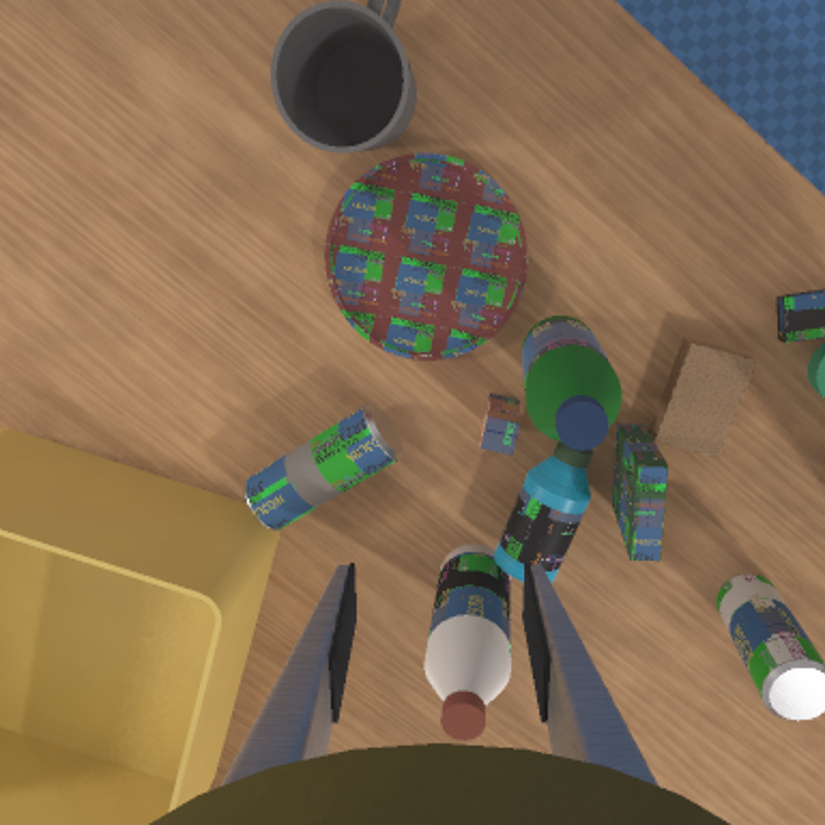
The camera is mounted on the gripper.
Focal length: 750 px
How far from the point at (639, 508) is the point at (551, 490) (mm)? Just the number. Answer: 78
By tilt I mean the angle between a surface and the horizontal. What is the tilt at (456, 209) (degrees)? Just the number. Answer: 0
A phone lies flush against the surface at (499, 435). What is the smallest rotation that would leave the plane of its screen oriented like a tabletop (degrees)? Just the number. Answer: 0
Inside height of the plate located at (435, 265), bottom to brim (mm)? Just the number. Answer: 11
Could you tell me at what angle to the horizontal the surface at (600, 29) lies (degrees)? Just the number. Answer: 0
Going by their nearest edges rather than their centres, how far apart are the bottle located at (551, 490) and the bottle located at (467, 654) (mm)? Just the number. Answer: 8
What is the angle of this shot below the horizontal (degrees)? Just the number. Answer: 72
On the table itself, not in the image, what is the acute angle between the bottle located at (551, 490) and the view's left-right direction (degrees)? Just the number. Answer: 71
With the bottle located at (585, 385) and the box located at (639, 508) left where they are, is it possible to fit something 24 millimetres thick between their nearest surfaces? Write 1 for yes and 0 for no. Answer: 1
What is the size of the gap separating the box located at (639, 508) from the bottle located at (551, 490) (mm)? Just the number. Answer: 22
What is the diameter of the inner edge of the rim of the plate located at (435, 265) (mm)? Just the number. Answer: 154
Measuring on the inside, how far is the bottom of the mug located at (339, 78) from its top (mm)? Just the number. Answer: 88
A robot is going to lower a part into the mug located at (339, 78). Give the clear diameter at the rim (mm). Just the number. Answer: 84
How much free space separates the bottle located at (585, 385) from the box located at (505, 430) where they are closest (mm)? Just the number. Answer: 20
